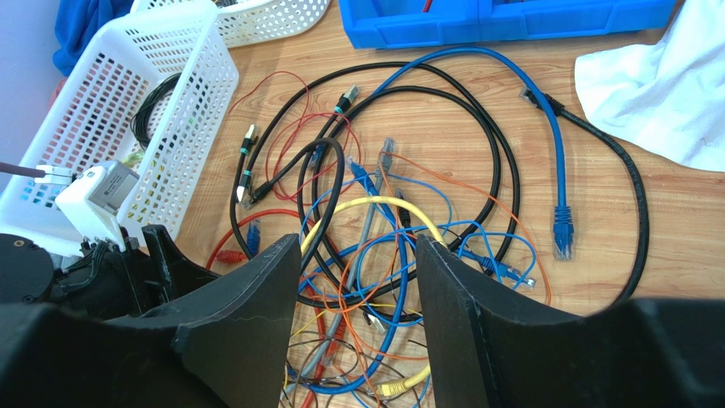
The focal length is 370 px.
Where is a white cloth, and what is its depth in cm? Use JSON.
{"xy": [664, 94], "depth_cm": 27.7}
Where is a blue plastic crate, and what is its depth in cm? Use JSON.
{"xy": [511, 17], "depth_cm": 34.3}
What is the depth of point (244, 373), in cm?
8.0
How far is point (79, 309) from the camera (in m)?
0.27
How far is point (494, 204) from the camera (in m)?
0.34
